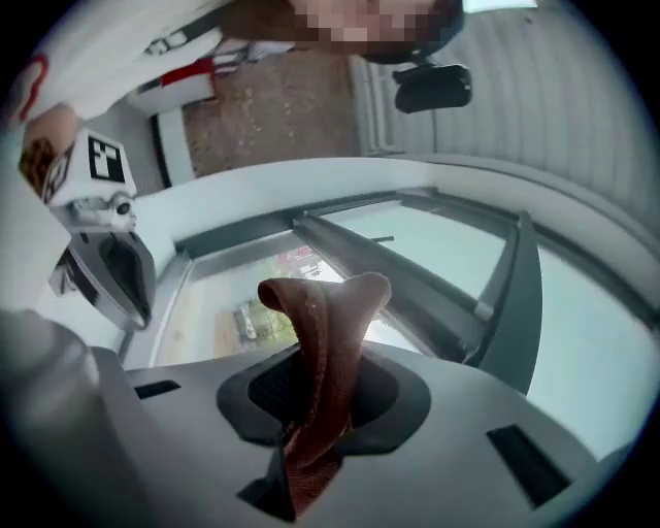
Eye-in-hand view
| the cloth @ (x=325, y=341) z-depth | 7.8 centimeters |
| farther from viewpoint point (x=332, y=395) vs point (x=212, y=180) | point (x=212, y=180) |
| point (x=251, y=240) z-depth | 77.1 centimeters |
